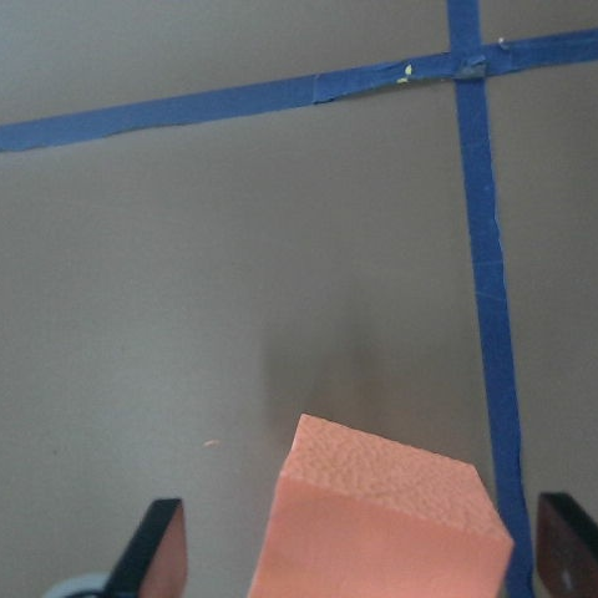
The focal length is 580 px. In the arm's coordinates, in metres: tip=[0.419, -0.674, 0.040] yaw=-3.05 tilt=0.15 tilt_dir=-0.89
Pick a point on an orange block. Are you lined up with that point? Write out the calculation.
Orange block: pixel (379, 517)
Going straight down, the gripper lands at: (357, 509)
Error right in the picture ≈ 0.006 m
Error up in the picture ≈ 0.008 m
Picture right, in the arm's axes = (cos(yaw), sin(yaw)) = (cos(-3.05), sin(-3.05)) = (-0.996, -0.091)
Picture up, in the arm's axes = (-sin(yaw), cos(yaw)) = (0.091, -0.996)
Move = error right · picture right + error up · picture up = 0.006 · (-0.996, -0.091) + 0.008 · (0.091, -0.996) = (-0.005, -0.009) m
New position = tip + move = (0.419, -0.674) + (-0.005, -0.009) = (0.414, -0.683) m
Length of the move = √((-0.005)² + (-0.009)²) = 0.010 m
Lined up (within 0.02 m)? 0.010 < 0.02, so yes
